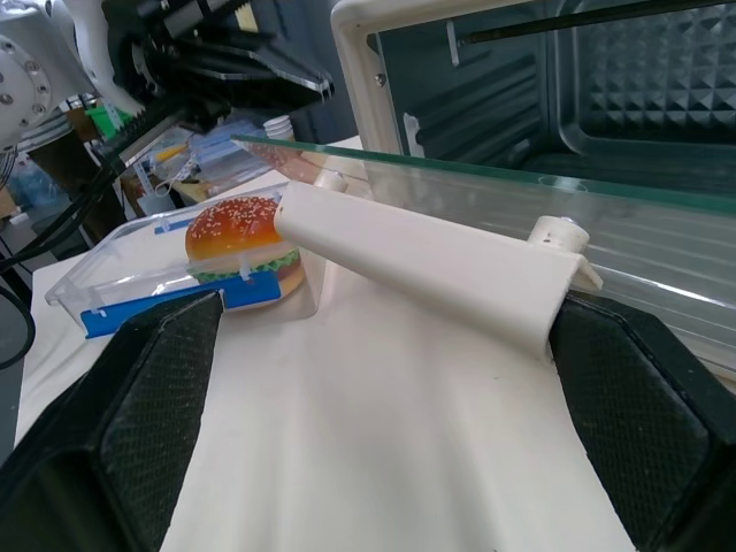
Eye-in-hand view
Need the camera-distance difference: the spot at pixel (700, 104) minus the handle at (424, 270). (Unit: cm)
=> 19.8 cm
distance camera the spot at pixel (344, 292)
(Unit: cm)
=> 35.7 cm
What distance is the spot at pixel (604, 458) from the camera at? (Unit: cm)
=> 7.5 cm
